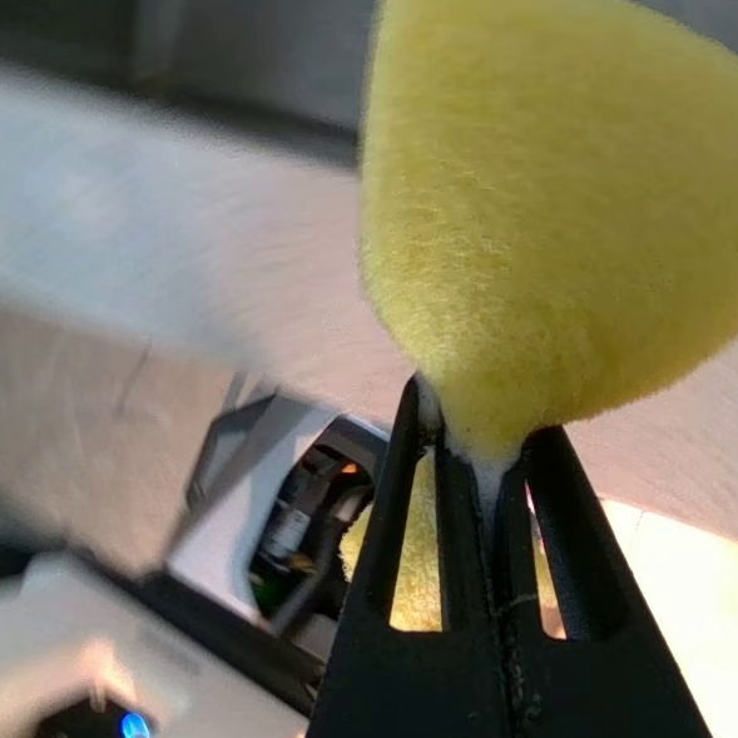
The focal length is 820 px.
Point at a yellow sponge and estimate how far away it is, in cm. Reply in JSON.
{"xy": [607, 179], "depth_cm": 8.9}
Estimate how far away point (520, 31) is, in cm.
8.7
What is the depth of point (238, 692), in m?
0.436
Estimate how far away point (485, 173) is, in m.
0.090
